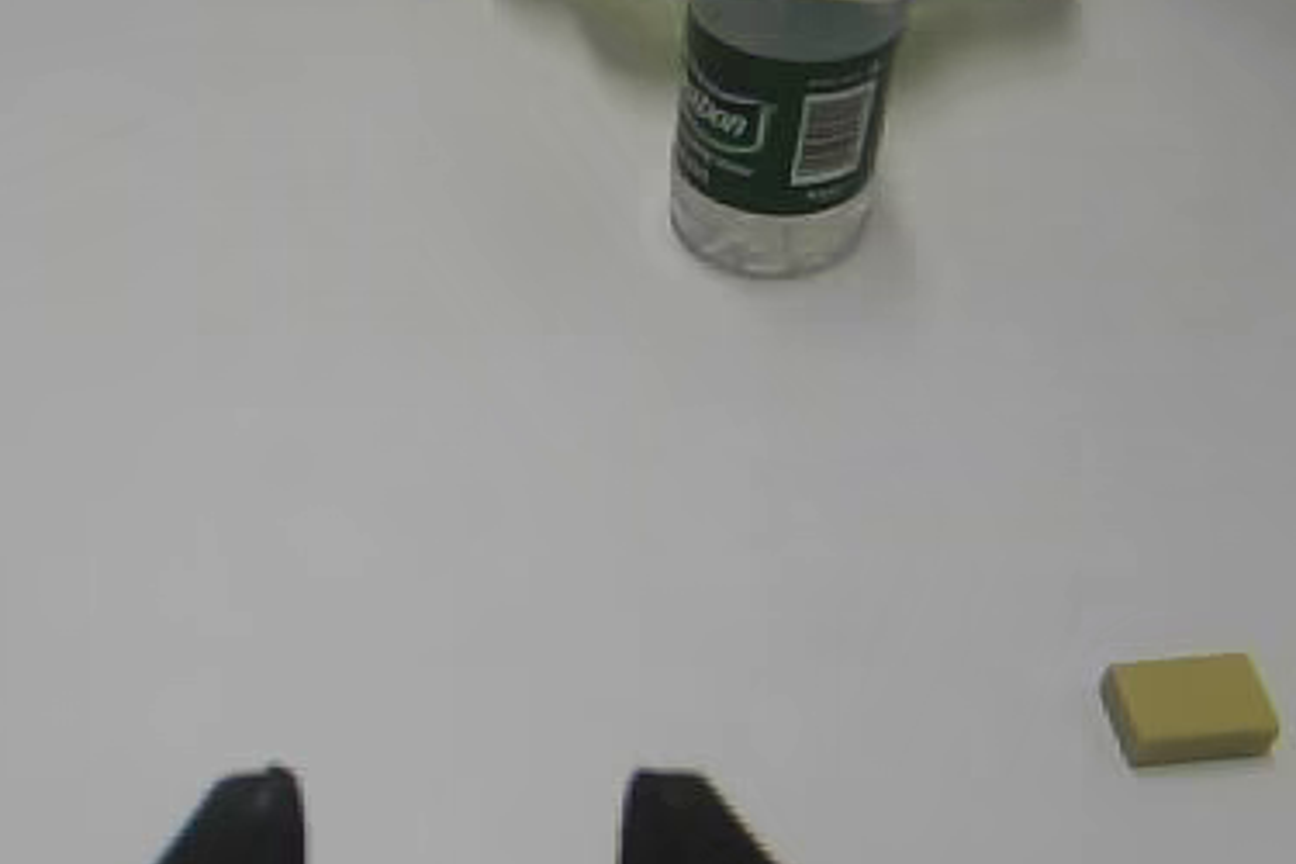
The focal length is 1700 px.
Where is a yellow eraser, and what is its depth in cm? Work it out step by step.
Pixel: (1183, 706)
Opposite edges: (1112, 716), (1270, 702)
Size in pixels = √((1270 − 1112)² + (716 − 702)²) = 159 px
Actual size ≈ 3.5 cm
Distance = focal length × actual size / size in pixels = 1700 × 3.5 / 159 = 37.4 cm
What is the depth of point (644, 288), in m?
0.494
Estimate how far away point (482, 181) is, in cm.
52.8
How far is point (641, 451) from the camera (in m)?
0.453
